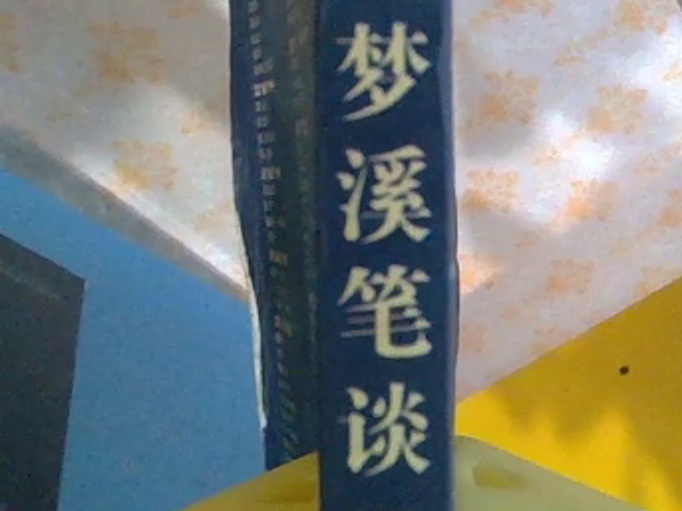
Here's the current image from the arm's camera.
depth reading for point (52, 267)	26.7 cm
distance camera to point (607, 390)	45.7 cm
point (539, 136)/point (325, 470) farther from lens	point (539, 136)
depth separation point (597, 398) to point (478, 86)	12.7 cm
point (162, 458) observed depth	30.6 cm
